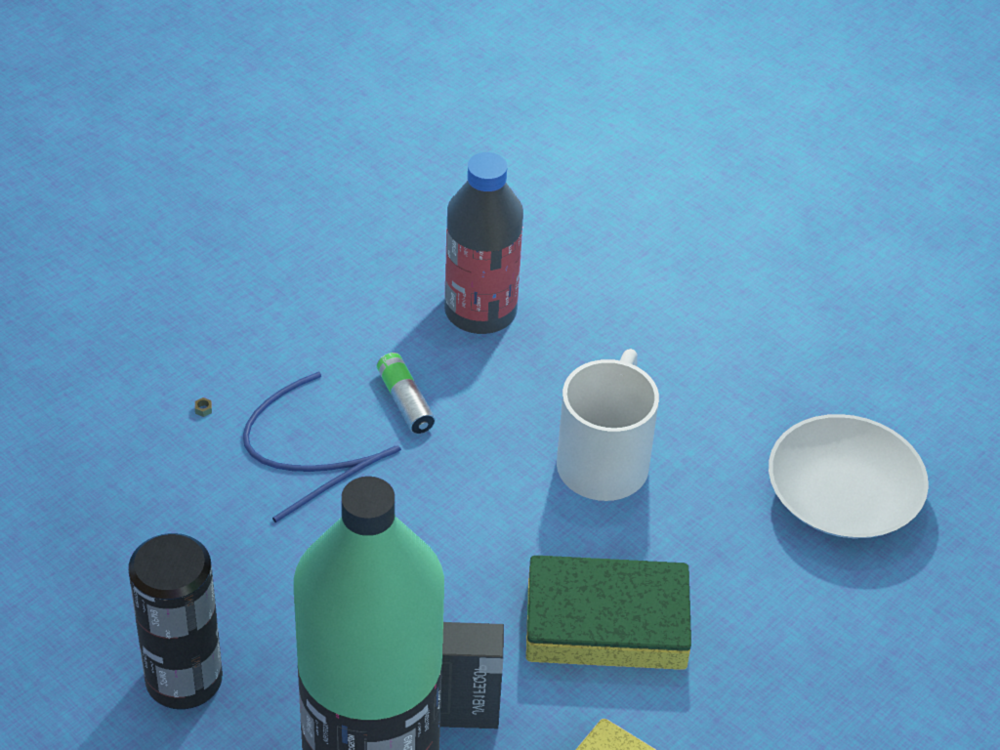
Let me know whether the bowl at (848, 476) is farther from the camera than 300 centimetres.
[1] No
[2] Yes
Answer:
1
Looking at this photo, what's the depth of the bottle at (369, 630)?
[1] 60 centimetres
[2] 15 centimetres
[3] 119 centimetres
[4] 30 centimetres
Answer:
3
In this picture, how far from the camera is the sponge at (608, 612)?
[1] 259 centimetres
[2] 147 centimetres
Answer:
2
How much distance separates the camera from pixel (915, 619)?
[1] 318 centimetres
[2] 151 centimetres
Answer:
2
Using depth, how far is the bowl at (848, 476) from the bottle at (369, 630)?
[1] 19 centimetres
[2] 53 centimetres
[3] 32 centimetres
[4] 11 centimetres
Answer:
2
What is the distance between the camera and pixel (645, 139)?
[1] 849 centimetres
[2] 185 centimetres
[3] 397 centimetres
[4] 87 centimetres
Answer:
2
